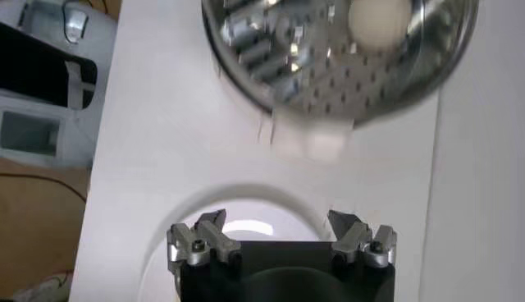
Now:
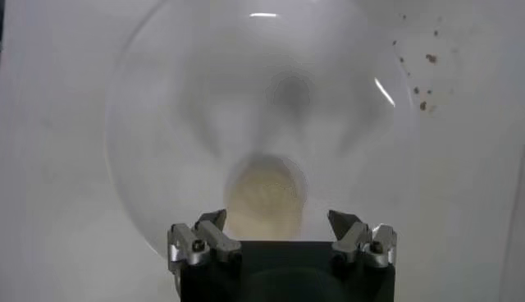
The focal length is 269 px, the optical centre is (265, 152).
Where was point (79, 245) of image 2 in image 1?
out of view
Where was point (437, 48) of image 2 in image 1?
hidden
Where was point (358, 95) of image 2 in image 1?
hidden
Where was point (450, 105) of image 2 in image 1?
hidden
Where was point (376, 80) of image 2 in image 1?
hidden
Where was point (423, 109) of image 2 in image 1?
hidden
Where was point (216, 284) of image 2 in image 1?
on the gripper
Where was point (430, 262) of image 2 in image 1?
out of view
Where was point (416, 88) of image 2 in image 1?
hidden
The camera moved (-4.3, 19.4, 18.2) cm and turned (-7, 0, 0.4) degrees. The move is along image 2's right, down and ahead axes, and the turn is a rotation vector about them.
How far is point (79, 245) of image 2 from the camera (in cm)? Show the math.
In image 1: out of view, so can't triangulate
Estimated depth: about 27.3 cm
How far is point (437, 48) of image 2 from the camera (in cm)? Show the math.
In image 1: hidden, so can't triangulate
Estimated depth: about 31.5 cm
